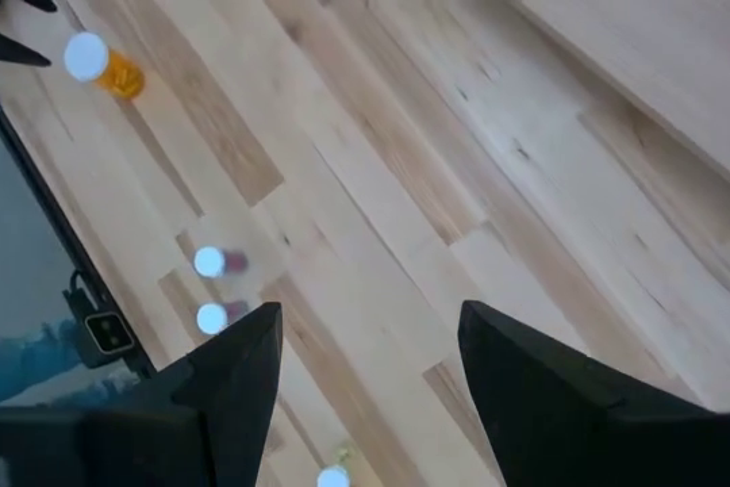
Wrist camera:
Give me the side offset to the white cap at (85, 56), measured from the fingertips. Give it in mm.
Left by 248 mm.

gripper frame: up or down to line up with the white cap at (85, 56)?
Up.

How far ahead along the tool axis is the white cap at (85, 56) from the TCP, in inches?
14.2 in.

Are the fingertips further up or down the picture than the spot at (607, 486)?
Up.

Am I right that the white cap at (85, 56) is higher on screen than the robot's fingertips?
Yes.

